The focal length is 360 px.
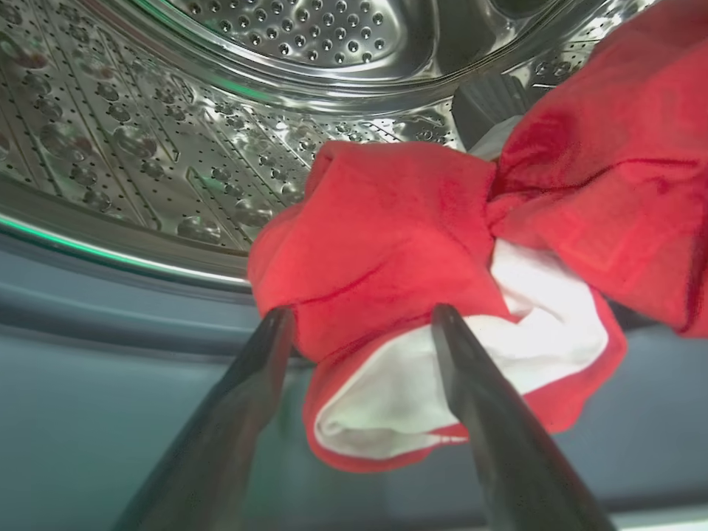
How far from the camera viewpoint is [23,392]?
4.15 inches

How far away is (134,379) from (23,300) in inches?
1.73

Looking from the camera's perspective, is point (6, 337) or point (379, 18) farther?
point (379, 18)

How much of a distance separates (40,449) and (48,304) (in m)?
0.05

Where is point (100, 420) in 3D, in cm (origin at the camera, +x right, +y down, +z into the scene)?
(-8.1, 5.0, 11.5)

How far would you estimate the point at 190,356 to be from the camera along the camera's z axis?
0.15 meters

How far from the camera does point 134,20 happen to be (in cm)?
26.0

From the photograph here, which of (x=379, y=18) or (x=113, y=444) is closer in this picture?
(x=113, y=444)

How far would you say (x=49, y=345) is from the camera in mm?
116

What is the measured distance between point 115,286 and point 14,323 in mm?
32

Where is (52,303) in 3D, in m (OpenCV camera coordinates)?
(-0.103, 0.013, 0.122)

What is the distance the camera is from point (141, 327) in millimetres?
138

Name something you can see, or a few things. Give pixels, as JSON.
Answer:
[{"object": "clothes", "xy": [391, 235]}]

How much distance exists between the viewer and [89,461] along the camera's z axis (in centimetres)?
10.7

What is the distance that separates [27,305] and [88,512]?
67 millimetres

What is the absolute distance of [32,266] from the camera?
0.12 meters

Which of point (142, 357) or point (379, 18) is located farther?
point (379, 18)

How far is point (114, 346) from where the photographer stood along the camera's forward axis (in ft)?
0.43
